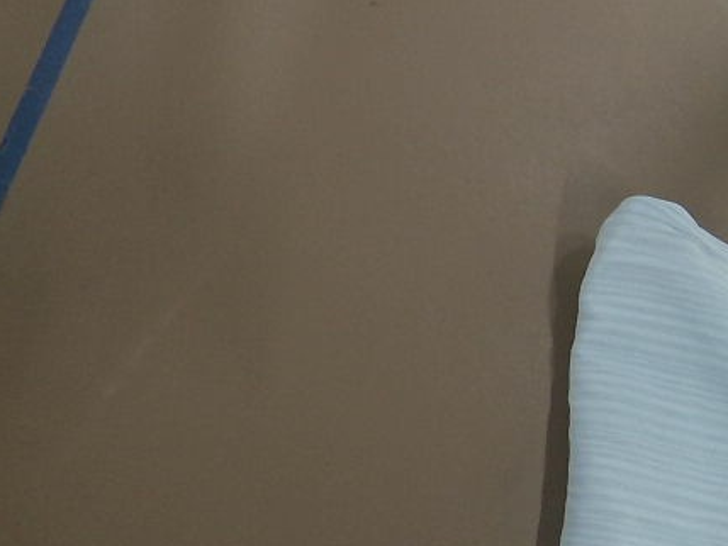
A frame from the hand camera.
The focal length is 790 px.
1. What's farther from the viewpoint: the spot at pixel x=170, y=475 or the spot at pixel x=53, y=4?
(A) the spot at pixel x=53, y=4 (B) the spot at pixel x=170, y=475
A
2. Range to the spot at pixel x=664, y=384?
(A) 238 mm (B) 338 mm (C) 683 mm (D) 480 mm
B
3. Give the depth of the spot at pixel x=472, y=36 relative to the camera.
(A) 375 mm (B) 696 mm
A
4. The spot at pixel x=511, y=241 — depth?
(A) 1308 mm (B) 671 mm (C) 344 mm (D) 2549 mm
C
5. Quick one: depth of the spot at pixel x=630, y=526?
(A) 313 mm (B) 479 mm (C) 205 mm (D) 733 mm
A
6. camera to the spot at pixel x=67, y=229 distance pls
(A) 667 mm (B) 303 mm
B
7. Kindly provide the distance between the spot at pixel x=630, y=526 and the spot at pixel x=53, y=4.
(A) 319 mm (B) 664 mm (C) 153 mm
A
